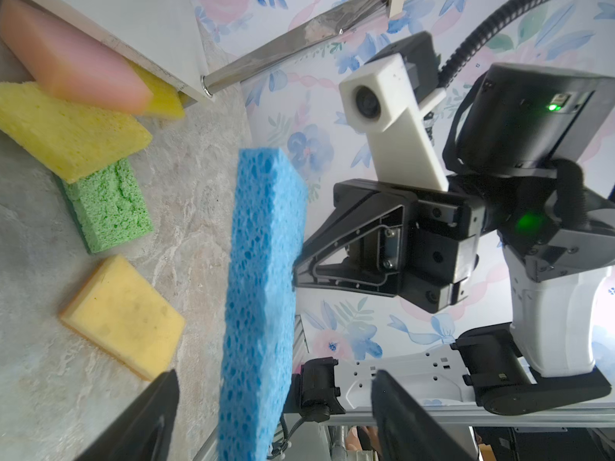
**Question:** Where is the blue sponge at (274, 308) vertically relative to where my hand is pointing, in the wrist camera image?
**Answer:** 0.2 in up

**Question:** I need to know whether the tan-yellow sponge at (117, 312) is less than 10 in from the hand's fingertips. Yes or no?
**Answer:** Yes

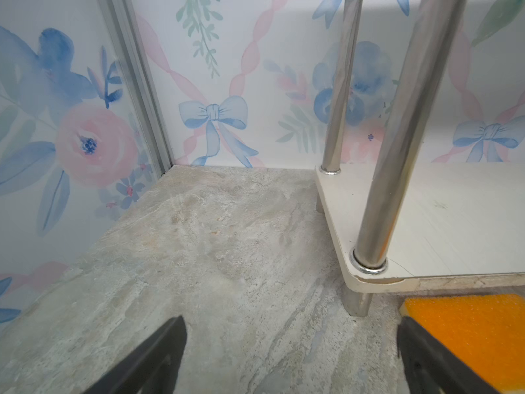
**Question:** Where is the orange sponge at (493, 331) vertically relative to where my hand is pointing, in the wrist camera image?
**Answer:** 3.4 in down

